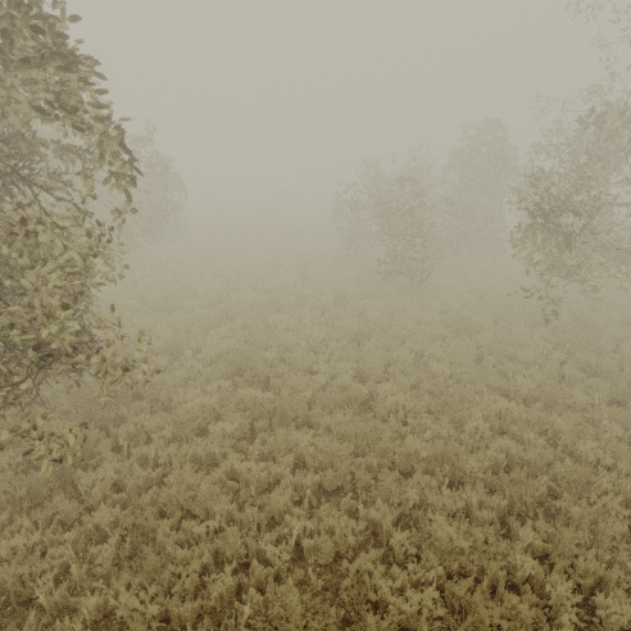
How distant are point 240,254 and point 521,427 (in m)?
16.0

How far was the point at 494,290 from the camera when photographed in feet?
54.5

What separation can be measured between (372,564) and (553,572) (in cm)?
226

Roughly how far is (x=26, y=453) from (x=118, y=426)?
3273 millimetres

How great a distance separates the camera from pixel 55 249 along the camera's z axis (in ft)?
15.2

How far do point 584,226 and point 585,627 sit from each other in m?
9.18

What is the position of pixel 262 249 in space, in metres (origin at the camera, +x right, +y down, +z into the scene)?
(-2.83, -3.59, 21.65)

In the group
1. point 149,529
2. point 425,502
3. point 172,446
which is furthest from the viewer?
point 172,446

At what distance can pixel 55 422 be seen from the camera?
765cm

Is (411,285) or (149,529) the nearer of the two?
(149,529)

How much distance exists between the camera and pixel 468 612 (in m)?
5.09

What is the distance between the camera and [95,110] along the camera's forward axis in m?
4.78

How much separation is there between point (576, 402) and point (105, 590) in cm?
945

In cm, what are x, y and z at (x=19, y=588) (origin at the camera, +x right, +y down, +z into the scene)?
(-340, 311, 489)

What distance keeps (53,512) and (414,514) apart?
17.5 ft

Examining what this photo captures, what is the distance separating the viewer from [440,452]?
7035 mm

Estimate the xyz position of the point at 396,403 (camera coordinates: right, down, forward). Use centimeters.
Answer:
(170, 180, 870)

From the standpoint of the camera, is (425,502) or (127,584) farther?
(425,502)

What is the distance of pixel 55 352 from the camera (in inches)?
233

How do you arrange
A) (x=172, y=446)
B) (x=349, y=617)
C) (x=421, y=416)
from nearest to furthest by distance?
(x=349, y=617)
(x=172, y=446)
(x=421, y=416)

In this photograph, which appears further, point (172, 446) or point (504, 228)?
point (504, 228)

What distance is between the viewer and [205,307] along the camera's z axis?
1409cm
